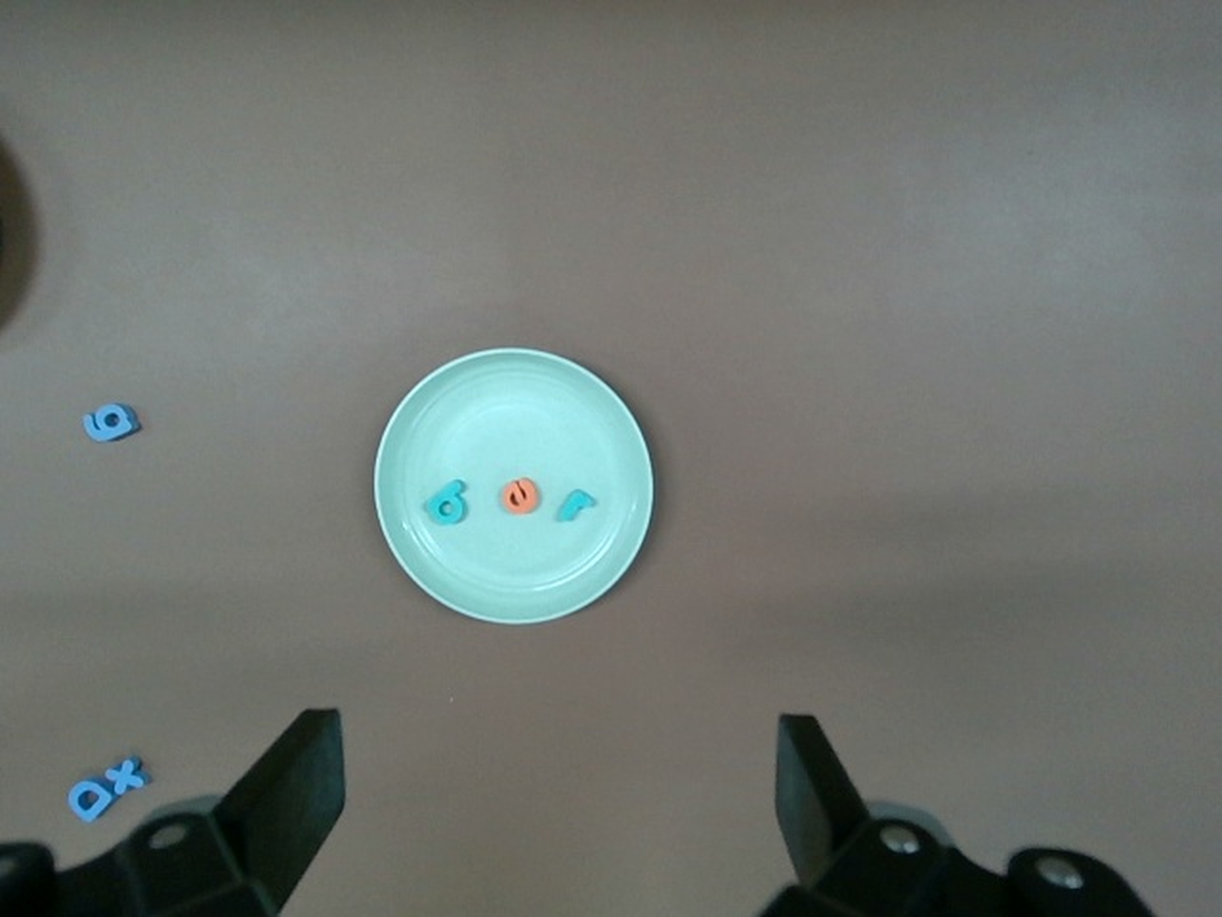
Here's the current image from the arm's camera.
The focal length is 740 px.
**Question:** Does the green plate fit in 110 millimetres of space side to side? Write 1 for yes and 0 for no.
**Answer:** 0

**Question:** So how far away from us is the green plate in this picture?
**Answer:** 545 millimetres.

